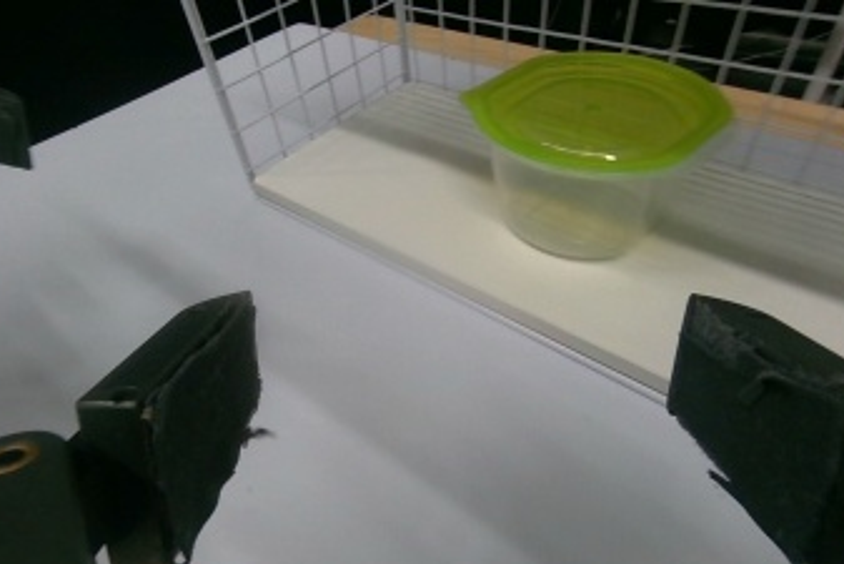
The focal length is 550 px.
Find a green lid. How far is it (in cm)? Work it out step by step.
Position in the image: (614, 114)
Edges: (474, 114), (730, 114)
Size in pixels = 730 − 474 = 256 px
Physical size ≈ 10.4 cm
Distance from the camera = focal length × physical size ÷ size in pixels = 550 × 10.4 ÷ 256 = 22.3 cm
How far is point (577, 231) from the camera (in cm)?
24.1
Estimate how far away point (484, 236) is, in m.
0.278
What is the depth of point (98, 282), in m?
0.303
